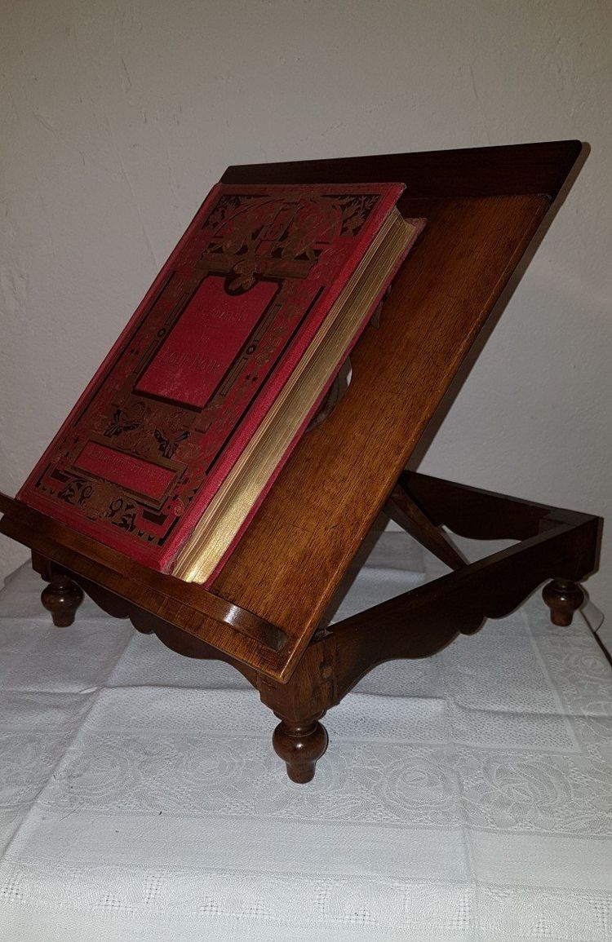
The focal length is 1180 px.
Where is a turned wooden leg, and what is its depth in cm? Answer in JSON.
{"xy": [300, 746], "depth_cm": 67.7}
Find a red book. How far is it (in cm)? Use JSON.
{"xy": [213, 368], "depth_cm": 71.1}
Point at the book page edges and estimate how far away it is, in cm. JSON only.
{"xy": [294, 408], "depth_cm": 66.9}
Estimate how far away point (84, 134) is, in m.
0.962
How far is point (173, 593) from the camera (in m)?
0.651
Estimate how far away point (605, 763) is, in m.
0.696
